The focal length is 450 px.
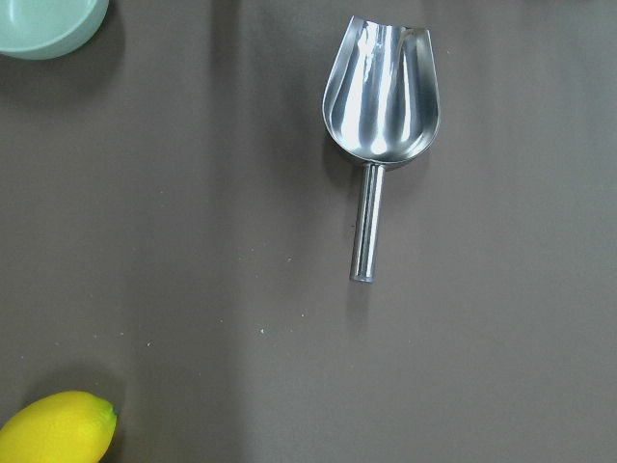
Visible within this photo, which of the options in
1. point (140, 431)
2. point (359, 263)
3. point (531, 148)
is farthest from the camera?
point (531, 148)

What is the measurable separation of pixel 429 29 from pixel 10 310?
1.468 ft

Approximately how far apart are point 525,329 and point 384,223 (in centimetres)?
15.6

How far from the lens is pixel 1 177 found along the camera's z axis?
387mm

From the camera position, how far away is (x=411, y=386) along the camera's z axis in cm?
38.7

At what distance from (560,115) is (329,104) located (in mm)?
220

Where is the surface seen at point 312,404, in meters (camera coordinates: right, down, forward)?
(0.003, 0.150, 0.383)

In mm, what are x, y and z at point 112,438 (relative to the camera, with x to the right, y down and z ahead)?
(-166, 175, 374)

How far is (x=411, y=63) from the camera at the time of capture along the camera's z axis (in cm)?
38.7

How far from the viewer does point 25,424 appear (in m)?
0.321

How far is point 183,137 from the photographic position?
396 millimetres

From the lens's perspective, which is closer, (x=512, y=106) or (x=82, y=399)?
(x=82, y=399)

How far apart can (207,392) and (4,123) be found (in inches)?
11.61

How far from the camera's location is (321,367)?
38.5 centimetres

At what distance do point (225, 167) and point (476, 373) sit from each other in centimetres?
28.6

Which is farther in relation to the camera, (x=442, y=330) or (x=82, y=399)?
(x=442, y=330)

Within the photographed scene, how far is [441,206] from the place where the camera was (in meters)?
0.399

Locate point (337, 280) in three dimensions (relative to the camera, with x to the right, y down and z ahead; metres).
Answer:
(0.025, 0.044, 0.391)

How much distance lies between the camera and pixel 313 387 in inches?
15.11

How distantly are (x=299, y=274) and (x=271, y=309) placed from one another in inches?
1.52

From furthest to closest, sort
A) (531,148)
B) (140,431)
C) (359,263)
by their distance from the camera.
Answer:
(531,148) > (140,431) > (359,263)

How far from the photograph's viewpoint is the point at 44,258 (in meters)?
0.383

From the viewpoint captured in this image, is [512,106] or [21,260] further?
[512,106]
